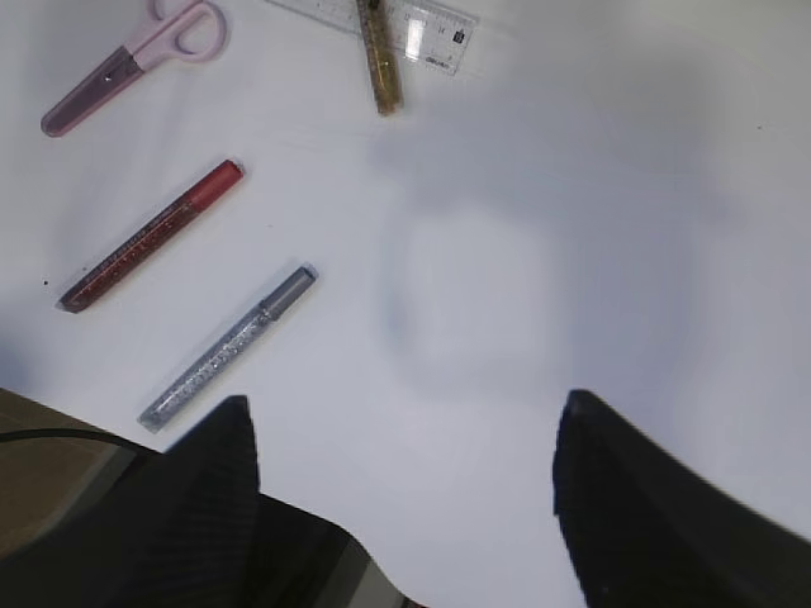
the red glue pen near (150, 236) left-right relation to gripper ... left
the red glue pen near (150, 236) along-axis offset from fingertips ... 23.5cm
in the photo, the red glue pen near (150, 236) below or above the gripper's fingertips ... above
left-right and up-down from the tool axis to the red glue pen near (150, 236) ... left by 13.8cm and down by 5.0cm
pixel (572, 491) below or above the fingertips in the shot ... below
